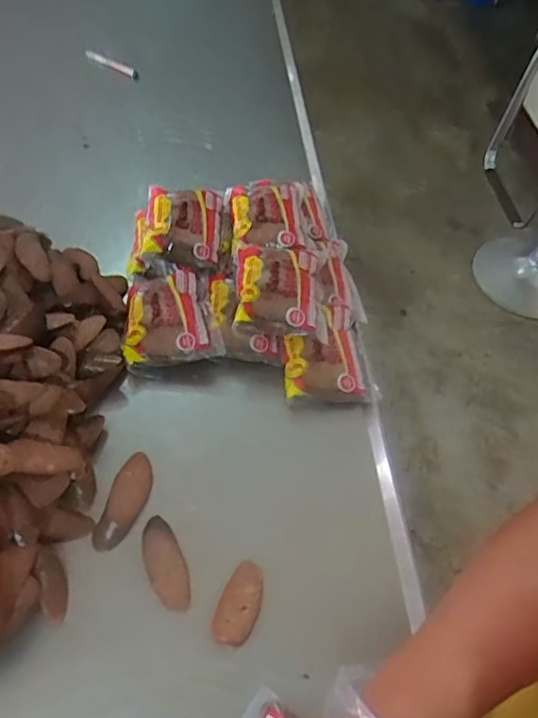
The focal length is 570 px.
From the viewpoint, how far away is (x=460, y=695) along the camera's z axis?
40.2 centimetres

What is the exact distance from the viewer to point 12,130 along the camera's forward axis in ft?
4.99

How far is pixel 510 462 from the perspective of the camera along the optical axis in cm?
162.9

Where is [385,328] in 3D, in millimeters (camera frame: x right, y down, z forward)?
(382, -100, 1866)

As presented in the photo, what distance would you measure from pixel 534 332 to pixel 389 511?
146.3 centimetres

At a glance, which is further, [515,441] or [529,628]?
[515,441]

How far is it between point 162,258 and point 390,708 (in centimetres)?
56.0

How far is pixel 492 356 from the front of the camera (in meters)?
1.79

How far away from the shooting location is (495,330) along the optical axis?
6.144ft

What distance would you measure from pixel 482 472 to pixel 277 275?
1.15 m

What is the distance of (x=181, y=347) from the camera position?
2.262ft

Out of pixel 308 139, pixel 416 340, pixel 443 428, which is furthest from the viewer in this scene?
pixel 416 340

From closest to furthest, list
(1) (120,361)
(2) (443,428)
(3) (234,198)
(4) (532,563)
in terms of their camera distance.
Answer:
(4) (532,563) < (1) (120,361) < (3) (234,198) < (2) (443,428)

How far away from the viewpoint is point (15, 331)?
1.985ft

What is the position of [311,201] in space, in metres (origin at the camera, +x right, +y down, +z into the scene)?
(0.063, -0.237, 0.861)

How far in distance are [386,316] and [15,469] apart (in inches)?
59.29

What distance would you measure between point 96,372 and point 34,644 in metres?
0.29

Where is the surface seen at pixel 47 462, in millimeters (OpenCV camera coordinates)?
(-222, 104, 572)

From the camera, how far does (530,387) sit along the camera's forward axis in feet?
5.68

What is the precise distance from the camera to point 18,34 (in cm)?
133.6

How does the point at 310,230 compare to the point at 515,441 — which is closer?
the point at 310,230

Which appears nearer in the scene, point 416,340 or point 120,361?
point 120,361

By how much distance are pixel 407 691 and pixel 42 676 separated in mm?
332
